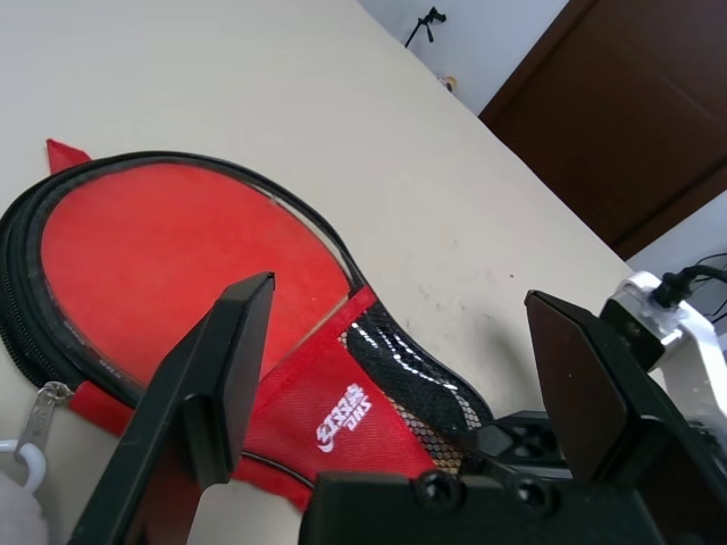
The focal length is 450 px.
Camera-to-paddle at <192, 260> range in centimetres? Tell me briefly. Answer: Roughly 25.7 centimeters.
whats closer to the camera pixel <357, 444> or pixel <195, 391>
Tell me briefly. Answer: Going with pixel <195, 391>.
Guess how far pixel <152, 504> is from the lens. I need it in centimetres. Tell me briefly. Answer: Looks like 6.5 centimeters.
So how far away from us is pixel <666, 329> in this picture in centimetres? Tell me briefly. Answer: 27.2 centimeters.
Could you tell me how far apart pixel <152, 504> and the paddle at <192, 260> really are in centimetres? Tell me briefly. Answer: I get 20.8 centimeters.
